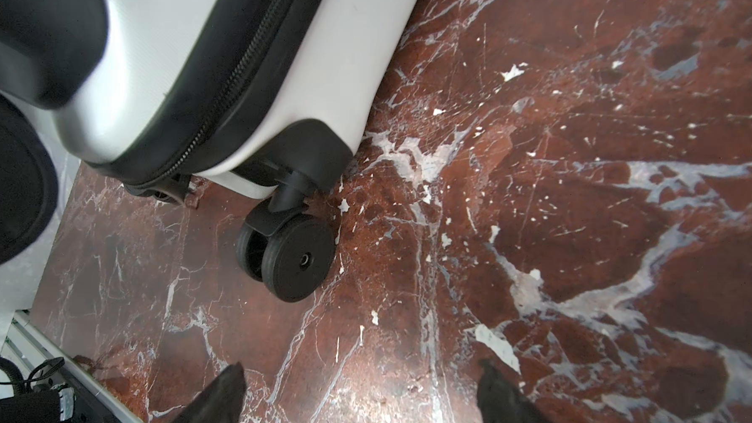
Prompt: For the zipper seen at (236, 83) to be kept by the crop, which half of the frame should be trimmed off, right or left? Return JSON.
Response: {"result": "right"}

Prompt: Does the right half of the photo contain more or less of the zipper seen at (236, 83) than the left half? Return JSON.
Response: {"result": "less"}

